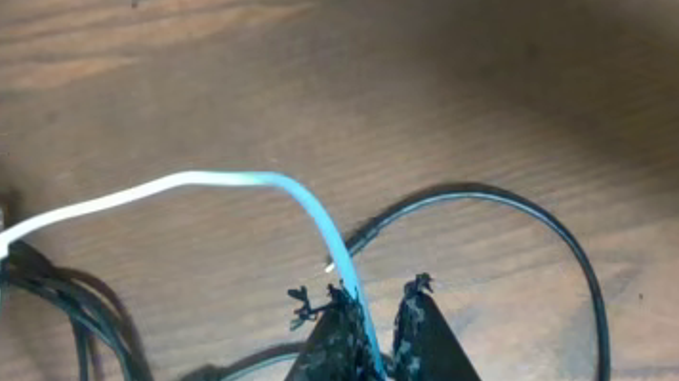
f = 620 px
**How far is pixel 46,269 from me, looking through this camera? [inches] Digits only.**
13.1

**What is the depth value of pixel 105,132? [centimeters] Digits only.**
34.0

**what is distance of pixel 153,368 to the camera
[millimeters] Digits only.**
317

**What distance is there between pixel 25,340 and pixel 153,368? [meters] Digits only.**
0.070

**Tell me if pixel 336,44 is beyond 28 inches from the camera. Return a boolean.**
False

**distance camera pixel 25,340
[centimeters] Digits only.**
32.9

